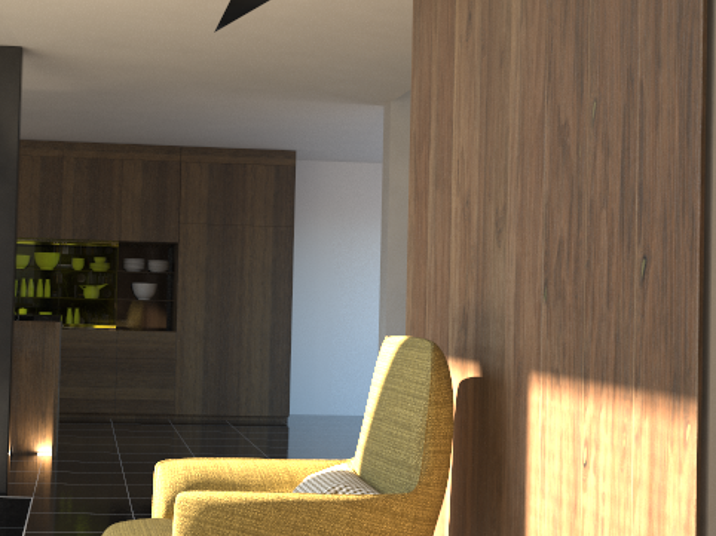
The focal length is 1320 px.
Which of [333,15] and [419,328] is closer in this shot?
[419,328]

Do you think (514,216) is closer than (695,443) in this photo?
No

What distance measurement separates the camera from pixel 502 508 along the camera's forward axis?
384cm

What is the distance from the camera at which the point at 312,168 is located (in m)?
14.0

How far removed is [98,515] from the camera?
7076mm

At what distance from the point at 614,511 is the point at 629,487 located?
0.10 meters

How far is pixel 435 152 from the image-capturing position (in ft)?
15.3

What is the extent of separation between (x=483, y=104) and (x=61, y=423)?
8699 mm

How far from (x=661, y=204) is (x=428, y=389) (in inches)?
43.5

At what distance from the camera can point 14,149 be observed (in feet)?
25.5

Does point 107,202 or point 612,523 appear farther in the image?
point 107,202

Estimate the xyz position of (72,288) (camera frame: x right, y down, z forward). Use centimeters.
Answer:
(-286, 21, 1300)

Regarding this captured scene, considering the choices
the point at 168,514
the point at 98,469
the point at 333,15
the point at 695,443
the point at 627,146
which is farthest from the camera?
the point at 98,469

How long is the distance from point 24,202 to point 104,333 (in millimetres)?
1489

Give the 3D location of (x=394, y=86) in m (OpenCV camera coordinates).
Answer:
(0.25, -1.25, 9.15)

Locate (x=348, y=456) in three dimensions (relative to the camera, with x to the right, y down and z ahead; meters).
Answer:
(-0.08, 1.46, 10.29)

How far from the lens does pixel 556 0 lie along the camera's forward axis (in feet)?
11.6

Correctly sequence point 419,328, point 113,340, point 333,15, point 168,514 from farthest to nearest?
point 113,340
point 333,15
point 419,328
point 168,514

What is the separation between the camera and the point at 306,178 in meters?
14.0

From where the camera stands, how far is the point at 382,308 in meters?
9.91

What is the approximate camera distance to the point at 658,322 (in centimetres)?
287

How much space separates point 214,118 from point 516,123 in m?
7.26

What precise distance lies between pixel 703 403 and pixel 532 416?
3.02ft
